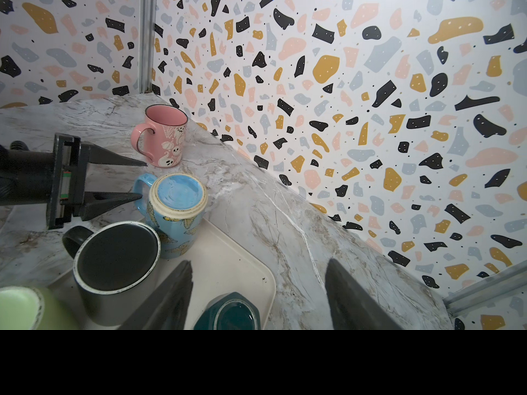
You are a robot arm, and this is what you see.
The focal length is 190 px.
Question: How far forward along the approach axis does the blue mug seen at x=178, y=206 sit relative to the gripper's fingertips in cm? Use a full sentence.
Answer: The approach depth from the fingertips to the blue mug seen at x=178, y=206 is about 14.9 centimeters.

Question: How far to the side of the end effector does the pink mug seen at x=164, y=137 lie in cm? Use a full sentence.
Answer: Measured sideways from the fingers, the position of the pink mug seen at x=164, y=137 is 20.4 centimeters to the left.

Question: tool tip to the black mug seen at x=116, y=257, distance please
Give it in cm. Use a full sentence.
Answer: The gap between the jaw tips and the black mug seen at x=116, y=257 is about 20.2 centimeters.

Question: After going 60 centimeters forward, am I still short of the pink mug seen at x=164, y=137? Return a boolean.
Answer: false

